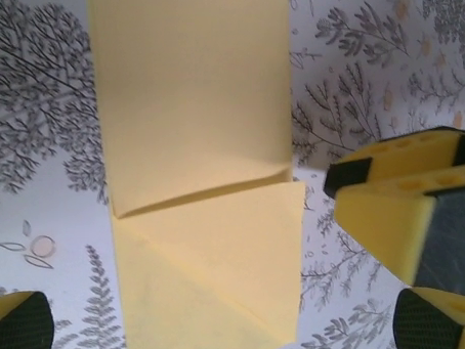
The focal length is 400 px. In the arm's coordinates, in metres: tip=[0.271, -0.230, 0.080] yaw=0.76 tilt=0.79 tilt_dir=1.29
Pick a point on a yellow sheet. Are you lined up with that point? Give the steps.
Yellow sheet: at (188, 17)
Going straight down, the gripper lands at: (98, 247)
Offset right in the picture ≈ 0.040 m
Offset up in the picture ≈ 0.086 m
Picture right, in the arm's axes = (cos(yaw), sin(yaw)) = (cos(0.76), sin(0.76)) = (0.725, 0.689)
Picture up, in the arm's axes = (-sin(yaw), cos(yaw)) = (-0.689, 0.725)
Move = offset right * picture right + offset up * picture up = 0.040 * (0.725, 0.689) + 0.086 * (-0.689, 0.725) = (-0.030, 0.090) m
Goal = tip + move = (0.271, -0.230) + (-0.030, 0.090) = (0.241, -0.140) m
Distance to move = sqrt((-0.030)^2 + 0.090^2) = 0.095 m
Lined up (within 0.02 m)? 0.095 >= 0.02, so no
